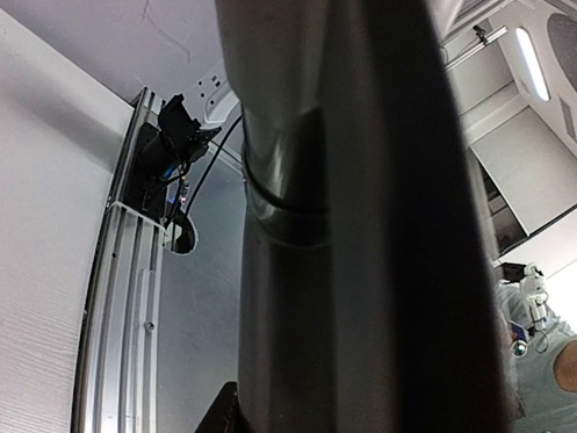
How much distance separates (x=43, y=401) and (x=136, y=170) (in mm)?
383

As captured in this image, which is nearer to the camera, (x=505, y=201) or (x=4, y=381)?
(x=4, y=381)

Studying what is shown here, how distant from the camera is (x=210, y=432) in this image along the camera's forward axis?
2.80 inches

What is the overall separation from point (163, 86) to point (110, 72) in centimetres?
10.8

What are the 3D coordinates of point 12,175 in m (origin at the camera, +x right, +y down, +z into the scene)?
(-0.349, -0.046, 0.414)

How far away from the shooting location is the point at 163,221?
0.592 meters

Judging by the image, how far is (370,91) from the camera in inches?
1.58

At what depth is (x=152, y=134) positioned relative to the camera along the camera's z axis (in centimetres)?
67.2

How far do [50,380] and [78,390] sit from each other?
33mm

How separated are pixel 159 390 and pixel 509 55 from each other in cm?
510.6

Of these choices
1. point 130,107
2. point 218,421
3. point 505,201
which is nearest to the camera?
point 218,421

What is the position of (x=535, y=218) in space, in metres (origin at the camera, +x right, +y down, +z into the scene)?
(2.917, 0.061, 4.047)

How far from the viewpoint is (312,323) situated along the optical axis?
0.252ft

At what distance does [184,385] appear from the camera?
46.2 cm

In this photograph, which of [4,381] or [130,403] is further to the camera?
[130,403]

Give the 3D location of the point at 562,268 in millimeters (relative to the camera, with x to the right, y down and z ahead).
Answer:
(3008, 618, 3614)

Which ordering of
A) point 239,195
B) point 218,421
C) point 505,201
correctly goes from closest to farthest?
point 218,421 → point 239,195 → point 505,201

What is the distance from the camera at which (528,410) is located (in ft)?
2.620

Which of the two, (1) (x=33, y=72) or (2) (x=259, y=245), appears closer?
(2) (x=259, y=245)

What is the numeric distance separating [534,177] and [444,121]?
5.206 m

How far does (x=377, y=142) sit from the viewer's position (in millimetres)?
40

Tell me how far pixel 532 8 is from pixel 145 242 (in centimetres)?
356.2

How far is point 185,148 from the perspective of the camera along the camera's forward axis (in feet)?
1.815
